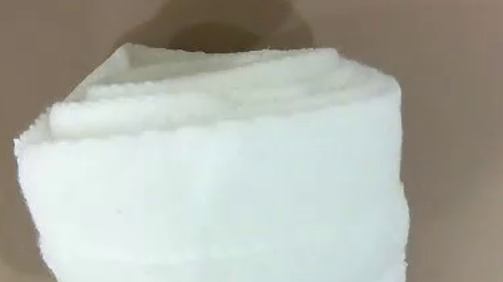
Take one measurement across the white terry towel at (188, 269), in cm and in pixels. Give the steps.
True size ~ 7.0 cm
Edges: (53, 271), (404, 268)
Apparent size = sqrt((404 - 53)**2 + (271 - 268)**2) = 351 px
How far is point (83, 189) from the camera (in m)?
0.075
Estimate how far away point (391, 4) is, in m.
0.127
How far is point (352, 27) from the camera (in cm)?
12.9
